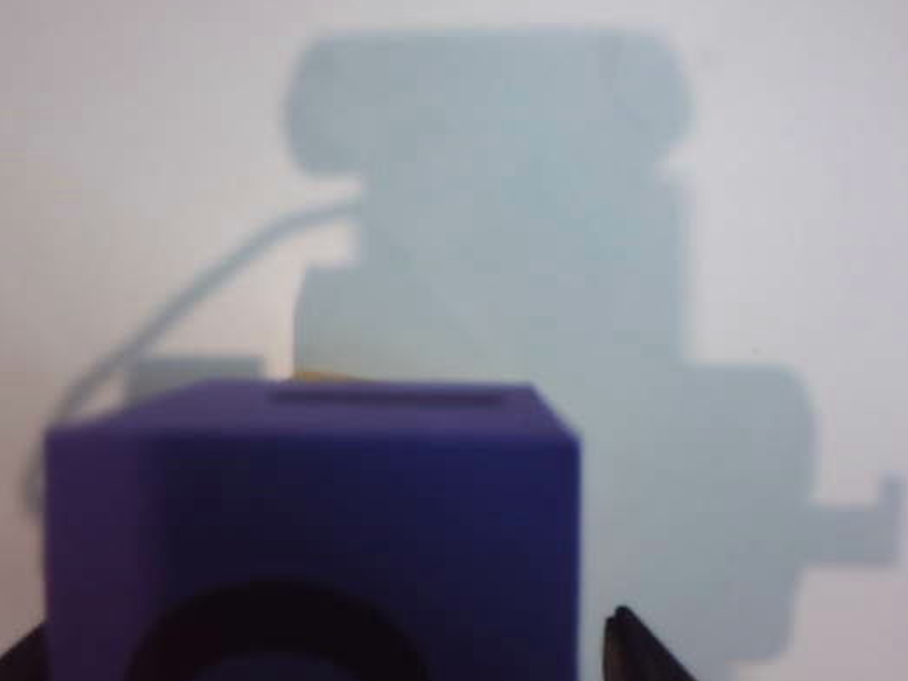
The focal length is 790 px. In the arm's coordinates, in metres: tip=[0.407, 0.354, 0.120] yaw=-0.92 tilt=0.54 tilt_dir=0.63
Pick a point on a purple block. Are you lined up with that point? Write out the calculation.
Purple block: at (302, 564)
Where the gripper would land: (353, 636)
Offset right in the image ≈ -0.003 m
Offset up in the image ≈ 0.015 m
Image right, in the arm's axes = (cos(yaw), sin(yaw)) = (cos(-0.92), sin(-0.92)) = (0.606, -0.796)
Image up, in the arm's axes = (-sin(yaw), cos(yaw)) = (0.796, 0.606)
Move = offset right × image right + offset up × image up = -0.003 × (0.606, -0.796) + 0.015 × (0.796, 0.606) = (0.010, 0.011) m
New position = tip + move = (0.407, 0.354) + (0.010, 0.011) = (0.417, 0.365) m
Length of the move = √(0.010² + 0.011²) = 0.015 m
Lined up (within 0.02 m)? 0.015 < 0.02, so yes
